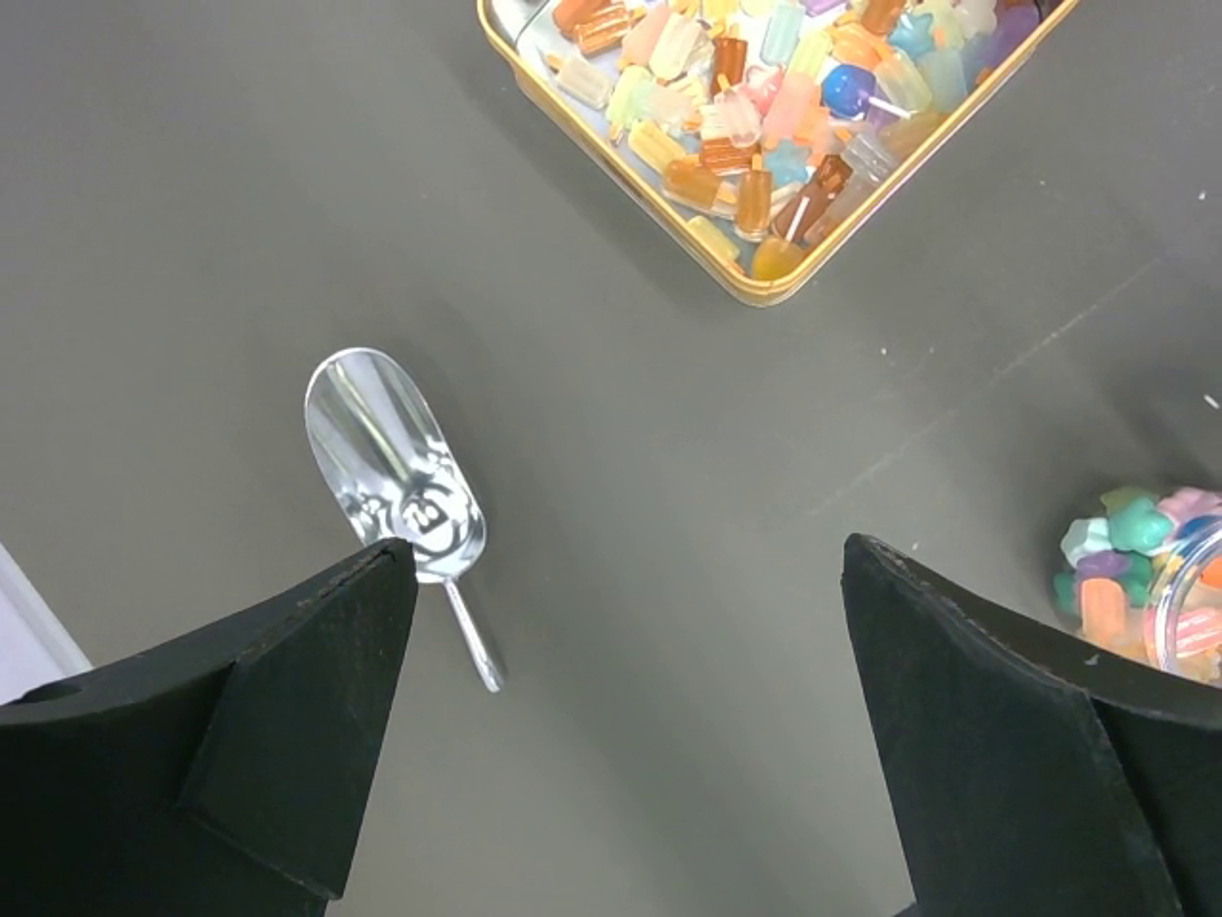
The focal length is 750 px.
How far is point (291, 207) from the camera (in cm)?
38.7
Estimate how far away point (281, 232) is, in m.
0.39
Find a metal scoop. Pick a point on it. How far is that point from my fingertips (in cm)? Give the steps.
Where the fingertips would meet: pixel (625, 556), depth ≈ 14.9 cm
Metal scoop: pixel (388, 467), depth ≈ 34.1 cm
Ahead = object depth − fingertip depth = 34.1 − 14.9 = 19.2 cm
Right of the fingertips ≈ -10.7 cm
Down from the fingertips ≈ -1.6 cm
Straight-line distance = √(ahead² + right² + down²) = √(19.2² + (-10.7)² + (-1.6)²) = 22.0 cm
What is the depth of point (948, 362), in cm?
34.4
